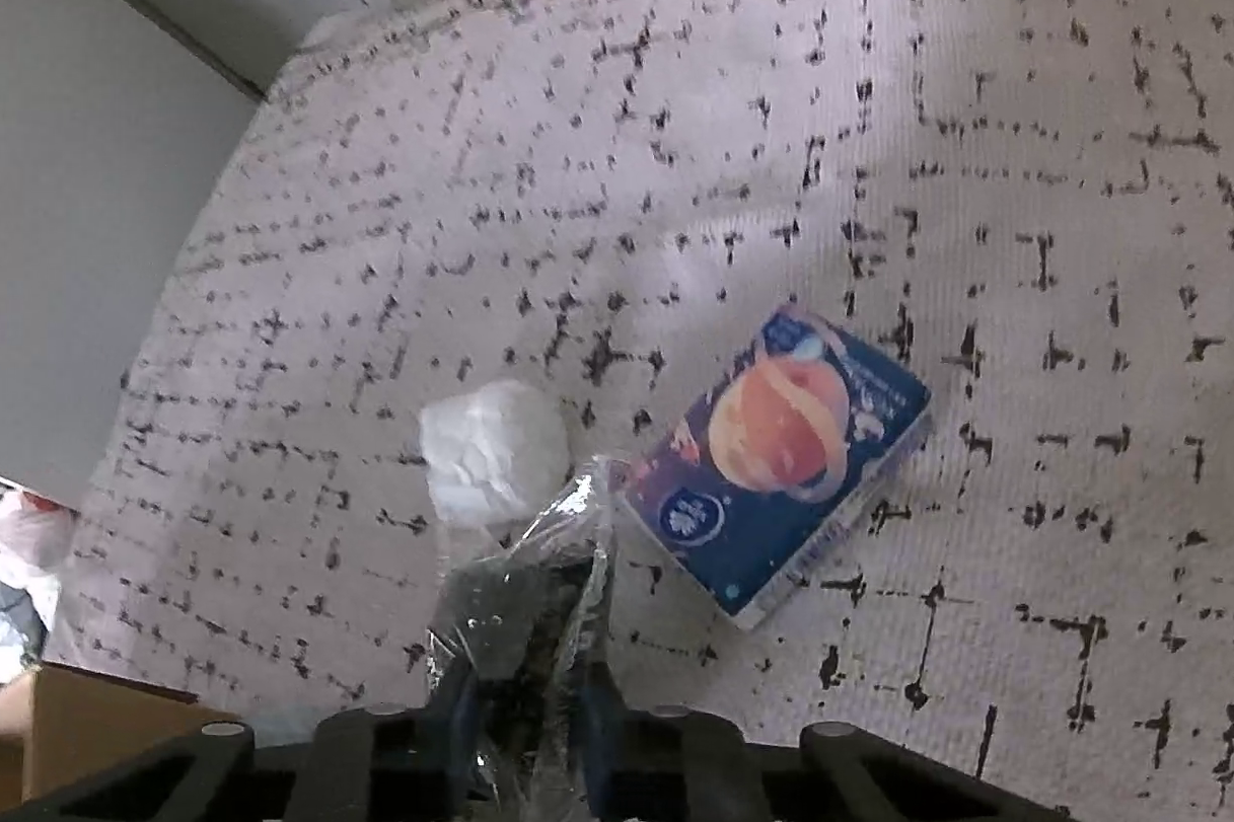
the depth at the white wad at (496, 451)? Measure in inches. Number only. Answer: 8.7
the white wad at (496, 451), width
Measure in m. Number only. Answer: 0.045
